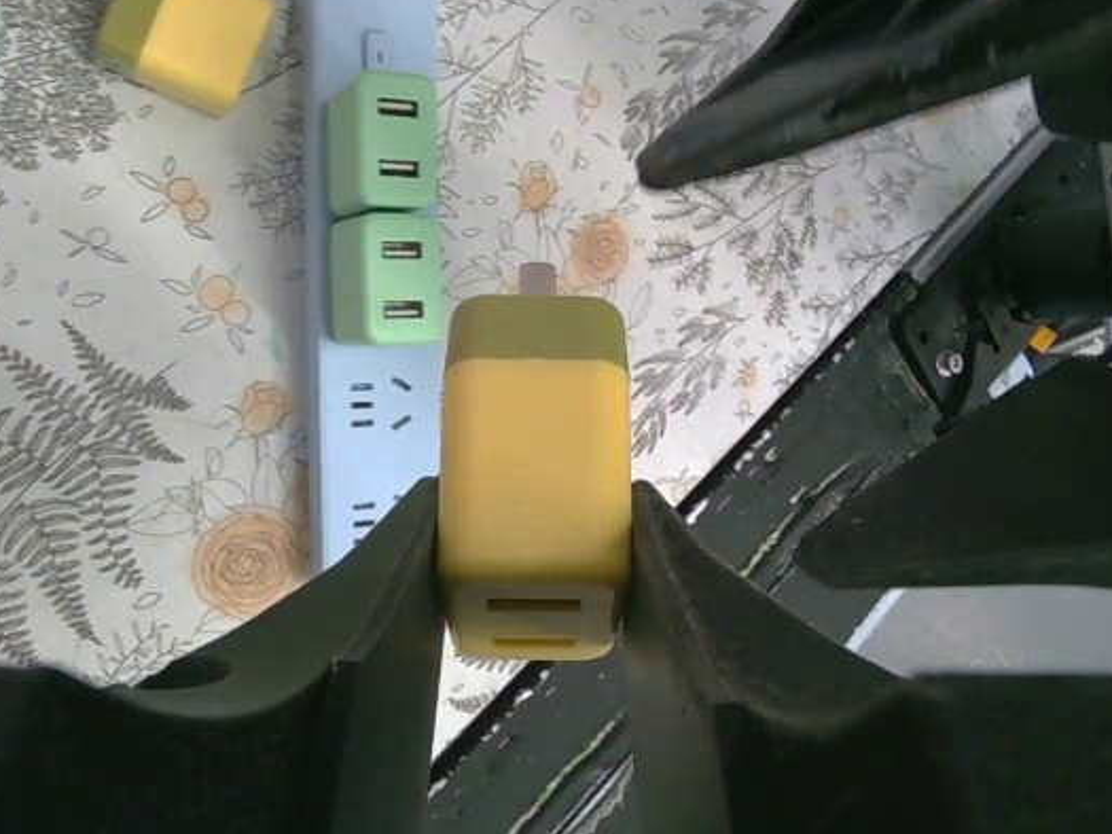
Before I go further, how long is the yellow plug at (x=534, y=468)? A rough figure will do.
Measured along its longest side, the yellow plug at (x=534, y=468) is about 53mm.
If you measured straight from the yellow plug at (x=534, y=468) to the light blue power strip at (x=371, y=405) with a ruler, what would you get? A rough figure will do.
In the real scene, the yellow plug at (x=534, y=468) and the light blue power strip at (x=371, y=405) are separated by 209mm, point to point.
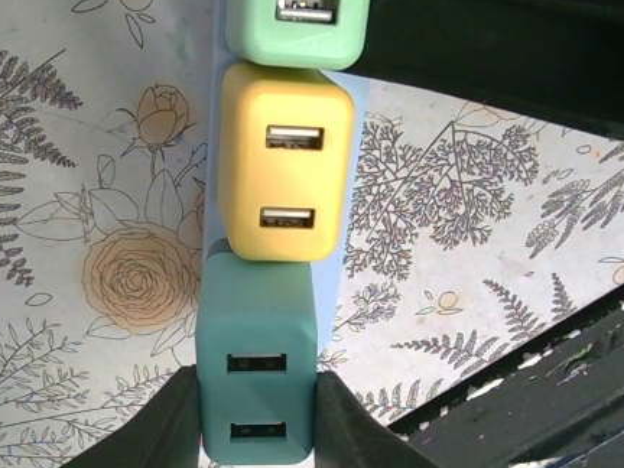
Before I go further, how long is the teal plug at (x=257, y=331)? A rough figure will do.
Measured along its longest side, the teal plug at (x=257, y=331) is about 46mm.
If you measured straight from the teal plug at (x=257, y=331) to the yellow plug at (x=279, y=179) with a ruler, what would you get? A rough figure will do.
In the real scene, the teal plug at (x=257, y=331) and the yellow plug at (x=279, y=179) are separated by 34mm, point to point.
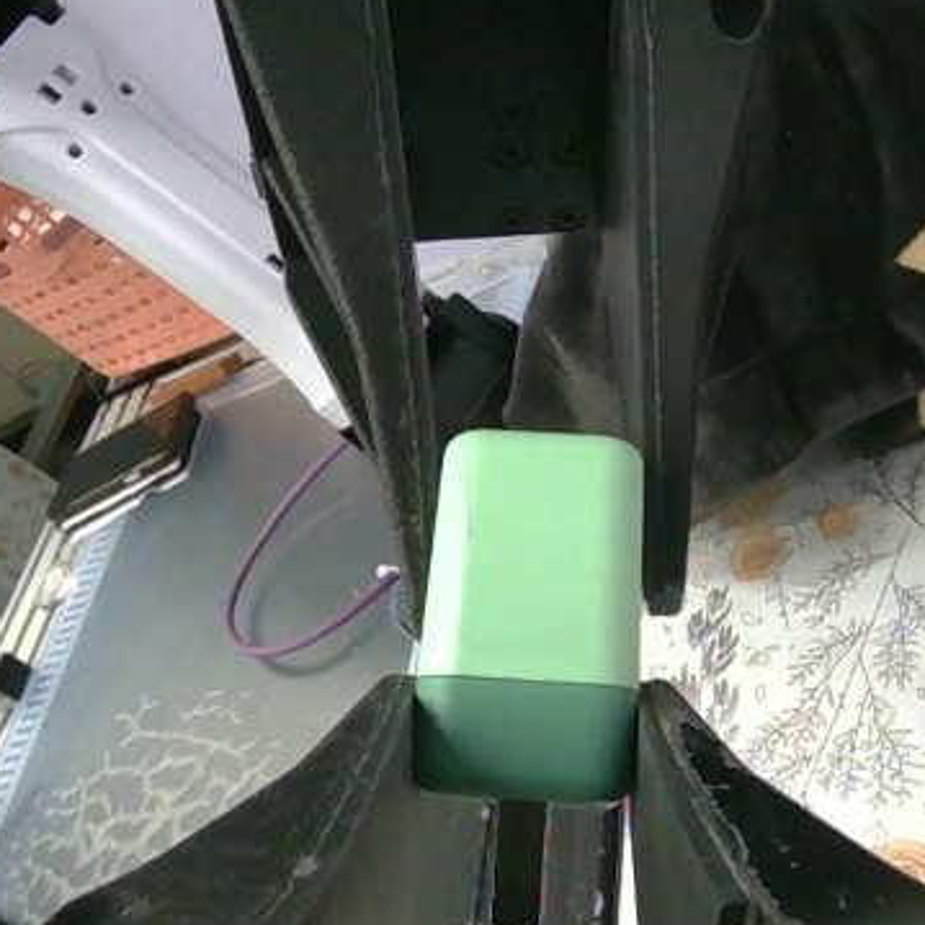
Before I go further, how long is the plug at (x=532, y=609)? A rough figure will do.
Measured along its longest side, the plug at (x=532, y=609) is about 45mm.
